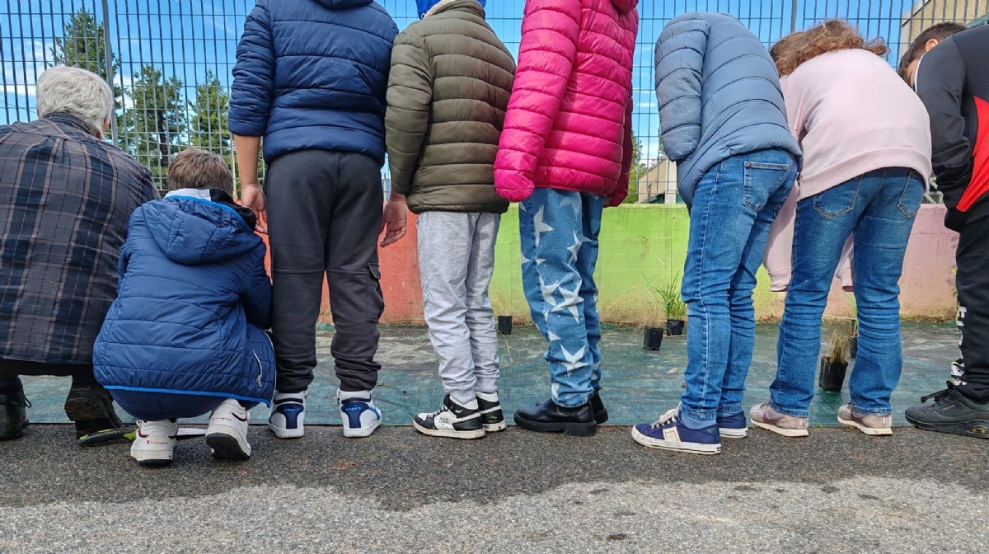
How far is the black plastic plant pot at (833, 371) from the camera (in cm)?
342.4
